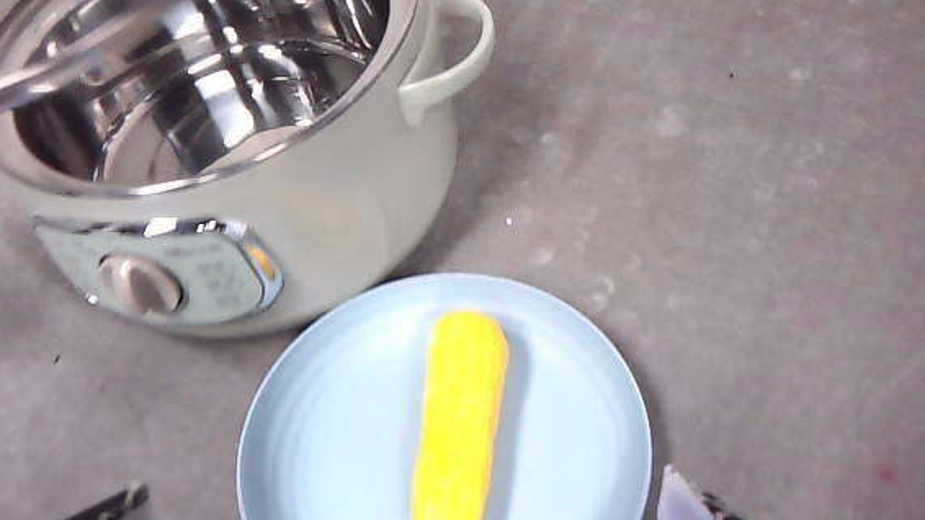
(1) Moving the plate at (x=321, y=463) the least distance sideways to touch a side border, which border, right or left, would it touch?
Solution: Left.
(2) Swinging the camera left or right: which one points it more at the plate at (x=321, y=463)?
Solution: Left.
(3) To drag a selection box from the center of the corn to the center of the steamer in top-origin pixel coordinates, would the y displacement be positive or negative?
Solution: Negative.
